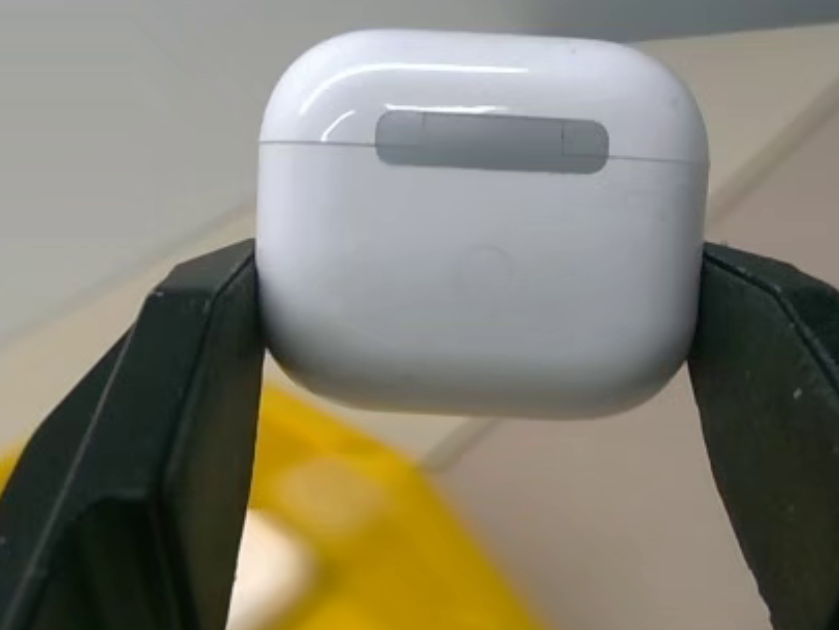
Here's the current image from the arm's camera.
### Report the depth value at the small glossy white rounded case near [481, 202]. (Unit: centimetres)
Approx. 8.6 centimetres.

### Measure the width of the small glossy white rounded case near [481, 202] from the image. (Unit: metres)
Approx. 0.048 metres.

